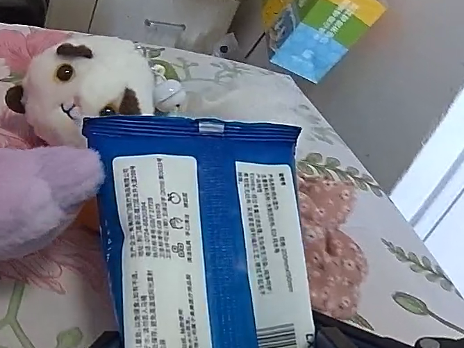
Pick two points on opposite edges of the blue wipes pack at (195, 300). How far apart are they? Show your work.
Physical size ≈ 6.1 cm
Edge pixels: (114, 303), (309, 297)
Apparent size = √((309 − 114)² + (303 − 297)²) = 195 px
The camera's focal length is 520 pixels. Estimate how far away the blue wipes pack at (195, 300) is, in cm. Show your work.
Distance from the camera = focal length × physical size ÷ apparent size = 520 × 6.1 ÷ 195 = 16.3 cm
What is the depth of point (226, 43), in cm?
116.8
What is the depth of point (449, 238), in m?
0.913
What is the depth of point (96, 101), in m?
0.247
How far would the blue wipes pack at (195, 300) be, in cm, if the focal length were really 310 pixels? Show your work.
Distance from the camera = focal length × physical size ÷ apparent size = 310 × 6.1 ÷ 195 = 9.7 cm
